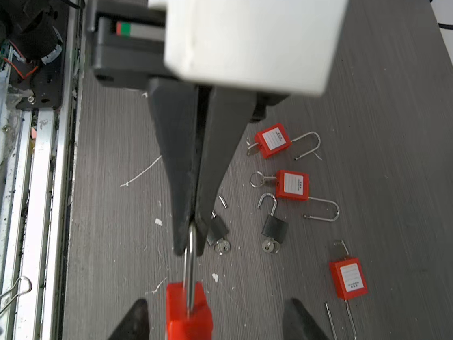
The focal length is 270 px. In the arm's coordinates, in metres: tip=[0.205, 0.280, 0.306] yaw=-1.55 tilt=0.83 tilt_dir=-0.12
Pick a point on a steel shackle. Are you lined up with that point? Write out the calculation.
Steel shackle: at (190, 268)
Going straight down, the gripper lands at: (203, 298)
Error right in the image ≈ -0.007 m
Error up in the image ≈ 0.013 m
Image right, in the arm's axes = (cos(yaw), sin(yaw)) = (cos(-1.55), sin(-1.55)) = (0.021, -1.000)
Image up, in the arm's axes = (-sin(yaw), cos(yaw)) = (1.000, 0.021)
Move = error right × image right + error up × image up = -0.007 × (0.021, -1.000) + 0.013 × (1.000, 0.021) = (0.013, 0.007) m
Target = tip + move = (0.205, 0.280) + (0.013, 0.007) = (0.218, 0.287) m
Distance to move = √(0.013² + 0.007²) = 0.015 m
Lined up (within 0.02 m)? 0.015 < 0.02, so yes
